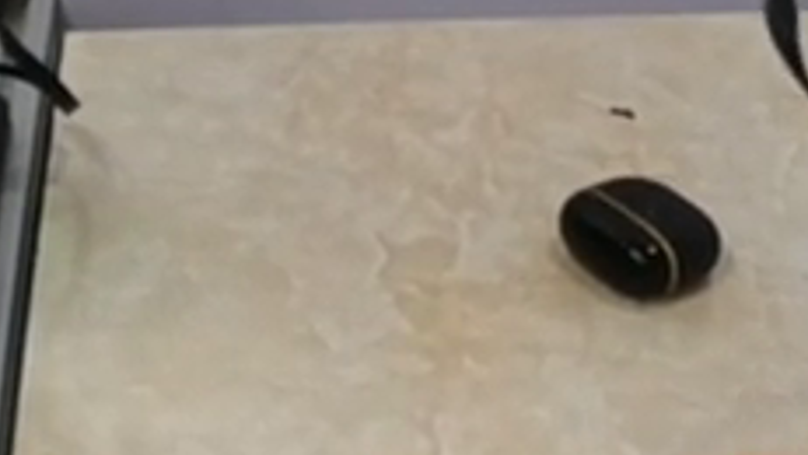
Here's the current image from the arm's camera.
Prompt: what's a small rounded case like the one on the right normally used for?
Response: It looks like an earbud case, which is normally used to store and charge wireless earbuds.

Prompt: how wide the closed black charging case near [638, 236] is (m)? A rough figure will do. Return JSON.
Response: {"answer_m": 0.05}

Prompt: Find the depth of the closed black charging case near [638, 236]. I need it in m. A rough figure will do. Return JSON.
Response: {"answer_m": 0.59}

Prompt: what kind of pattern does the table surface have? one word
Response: Marbled

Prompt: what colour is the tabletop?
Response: The tabletop is beige.

